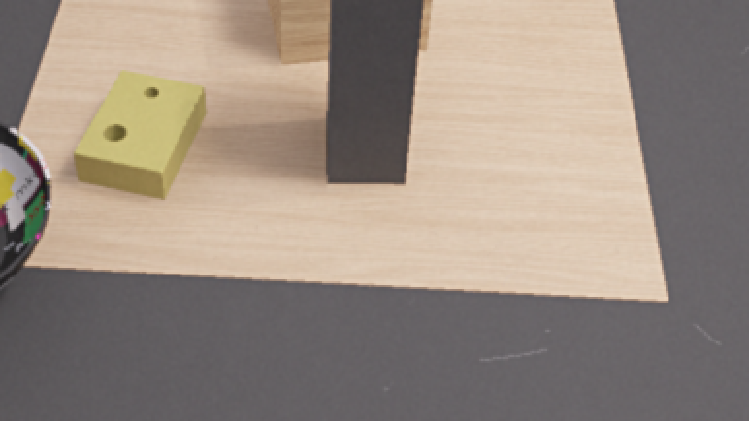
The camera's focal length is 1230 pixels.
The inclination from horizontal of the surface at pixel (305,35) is 90 deg.
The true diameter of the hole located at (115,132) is 1.3 cm.
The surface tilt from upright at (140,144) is 90 deg.
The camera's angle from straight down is 41 deg.
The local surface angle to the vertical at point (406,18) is 0 deg.
